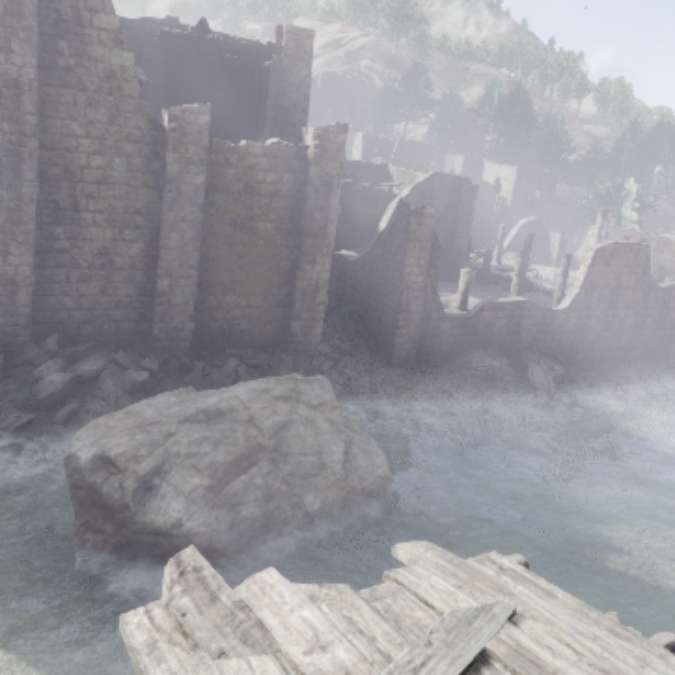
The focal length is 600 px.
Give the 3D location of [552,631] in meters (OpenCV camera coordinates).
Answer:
(2.02, 2.69, 5.59)

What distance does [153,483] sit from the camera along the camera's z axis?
45.4ft

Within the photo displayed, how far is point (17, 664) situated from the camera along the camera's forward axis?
39.0 feet

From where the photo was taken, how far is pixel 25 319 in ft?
66.9

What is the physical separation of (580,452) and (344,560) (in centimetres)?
1249

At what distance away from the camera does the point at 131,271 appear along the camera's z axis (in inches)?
844

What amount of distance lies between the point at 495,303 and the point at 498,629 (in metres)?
24.2

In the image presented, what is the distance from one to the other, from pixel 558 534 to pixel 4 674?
14004 millimetres

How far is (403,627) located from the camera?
18.8ft

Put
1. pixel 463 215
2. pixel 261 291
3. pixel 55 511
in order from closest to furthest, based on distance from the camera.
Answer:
pixel 55 511 → pixel 261 291 → pixel 463 215

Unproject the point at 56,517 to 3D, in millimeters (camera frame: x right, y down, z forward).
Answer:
(-6673, 4260, 15802)

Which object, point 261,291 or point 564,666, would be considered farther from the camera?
point 261,291

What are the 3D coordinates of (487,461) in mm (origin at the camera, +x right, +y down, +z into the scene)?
(5602, 4467, 21859)

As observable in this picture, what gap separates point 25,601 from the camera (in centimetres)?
1330

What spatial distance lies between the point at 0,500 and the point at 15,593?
3352 millimetres

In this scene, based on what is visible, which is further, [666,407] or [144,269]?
[666,407]

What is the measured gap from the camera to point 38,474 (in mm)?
17187

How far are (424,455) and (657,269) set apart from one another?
34.5m

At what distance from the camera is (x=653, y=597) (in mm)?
15655

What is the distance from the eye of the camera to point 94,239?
67.8 feet

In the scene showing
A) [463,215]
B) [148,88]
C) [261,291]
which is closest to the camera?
[261,291]

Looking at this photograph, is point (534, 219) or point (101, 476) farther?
point (534, 219)

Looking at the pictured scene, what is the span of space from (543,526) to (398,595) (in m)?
13.8
